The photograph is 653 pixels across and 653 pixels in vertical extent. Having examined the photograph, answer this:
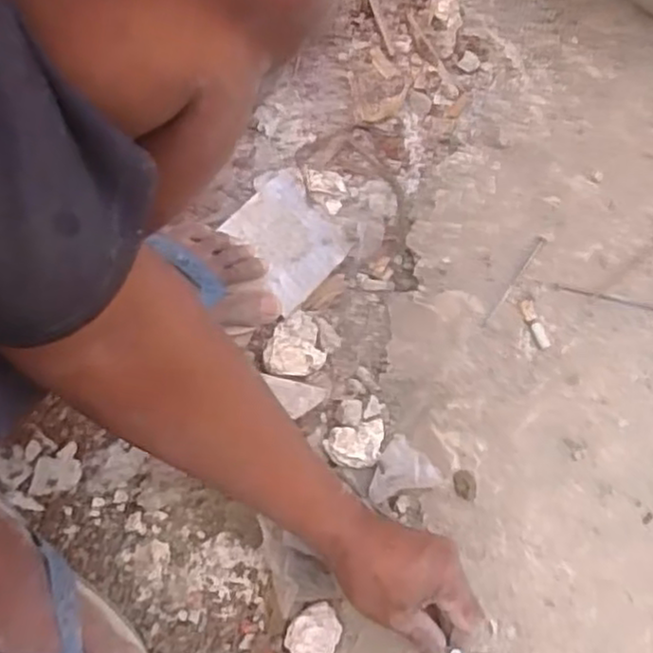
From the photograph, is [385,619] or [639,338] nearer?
[385,619]

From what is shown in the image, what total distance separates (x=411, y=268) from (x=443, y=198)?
0.243ft

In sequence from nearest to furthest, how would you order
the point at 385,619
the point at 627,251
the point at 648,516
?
the point at 385,619 → the point at 648,516 → the point at 627,251

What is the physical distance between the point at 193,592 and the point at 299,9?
50.9 centimetres

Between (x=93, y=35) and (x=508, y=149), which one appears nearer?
(x=93, y=35)

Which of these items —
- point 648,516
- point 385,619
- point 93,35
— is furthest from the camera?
point 648,516

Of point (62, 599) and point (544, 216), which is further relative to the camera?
point (544, 216)

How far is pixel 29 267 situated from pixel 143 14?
9.6 cm

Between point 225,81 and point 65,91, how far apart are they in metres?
0.059

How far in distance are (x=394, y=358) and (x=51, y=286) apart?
0.416 metres

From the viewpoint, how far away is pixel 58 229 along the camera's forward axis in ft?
0.862

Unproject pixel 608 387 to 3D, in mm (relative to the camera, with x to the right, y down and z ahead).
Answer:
(249, 53, 607)

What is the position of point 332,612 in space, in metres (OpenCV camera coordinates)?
(0.008, 0.236, 0.609)

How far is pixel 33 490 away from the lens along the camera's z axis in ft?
2.103

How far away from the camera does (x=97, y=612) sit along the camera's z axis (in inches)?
23.73

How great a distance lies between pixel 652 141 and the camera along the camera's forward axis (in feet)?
2.160

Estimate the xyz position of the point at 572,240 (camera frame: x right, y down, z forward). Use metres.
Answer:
(0.230, -0.081, 0.641)

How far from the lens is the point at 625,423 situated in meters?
0.597

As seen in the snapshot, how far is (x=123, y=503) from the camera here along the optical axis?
2.114 ft

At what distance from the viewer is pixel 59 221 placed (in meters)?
0.262

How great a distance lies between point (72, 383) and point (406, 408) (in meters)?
0.349

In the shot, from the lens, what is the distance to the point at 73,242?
0.893 ft

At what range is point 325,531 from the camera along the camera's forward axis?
48.0 cm
